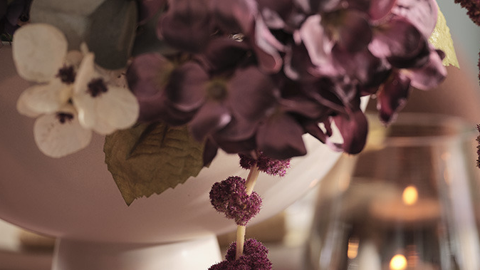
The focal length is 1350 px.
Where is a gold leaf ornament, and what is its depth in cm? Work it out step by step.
Location: (152, 159)
Edge pixels: (107, 165), (202, 151)
Size in pixels = sqrt((202 - 107)**2 + (165 - 151)**2) = 96 px
Real size ~ 4.3 cm
Depth = focal length * real size / size in pixels = 1350 * 4.3 / 96 = 60.5 cm
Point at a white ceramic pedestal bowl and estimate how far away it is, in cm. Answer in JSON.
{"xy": [102, 248], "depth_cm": 71.8}
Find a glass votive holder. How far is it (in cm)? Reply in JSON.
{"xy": [399, 225], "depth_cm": 86.1}
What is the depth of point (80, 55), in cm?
56.6
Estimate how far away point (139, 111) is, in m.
0.555
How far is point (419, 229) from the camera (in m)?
0.860
